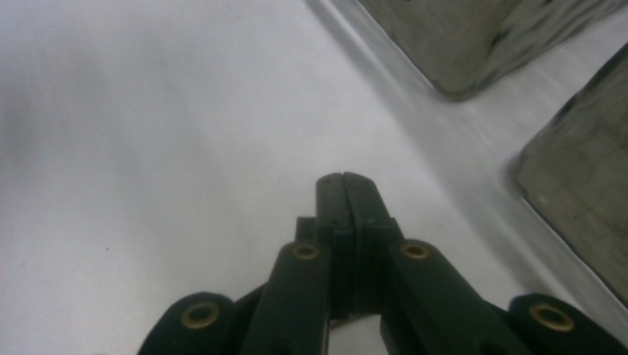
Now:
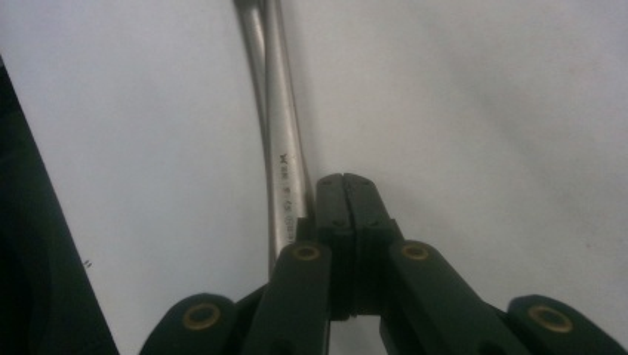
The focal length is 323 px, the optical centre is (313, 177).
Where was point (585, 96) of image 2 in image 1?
out of view
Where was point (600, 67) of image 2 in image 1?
out of view
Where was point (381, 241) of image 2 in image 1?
on the gripper
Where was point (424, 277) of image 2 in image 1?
on the gripper
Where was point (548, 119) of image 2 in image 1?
out of view
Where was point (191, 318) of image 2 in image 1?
on the gripper
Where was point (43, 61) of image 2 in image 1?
out of view
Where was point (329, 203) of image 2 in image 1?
on the gripper
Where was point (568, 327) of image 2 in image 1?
on the gripper
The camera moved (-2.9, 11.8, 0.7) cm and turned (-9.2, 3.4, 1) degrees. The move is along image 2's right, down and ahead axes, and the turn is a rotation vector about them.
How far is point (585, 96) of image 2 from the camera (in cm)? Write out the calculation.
Match in image 1: out of view, so can't triangulate
Estimated depth ≈ 10.8 cm
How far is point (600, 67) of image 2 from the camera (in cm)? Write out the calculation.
Match in image 1: out of view, so can't triangulate
Estimated depth ≈ 10.8 cm
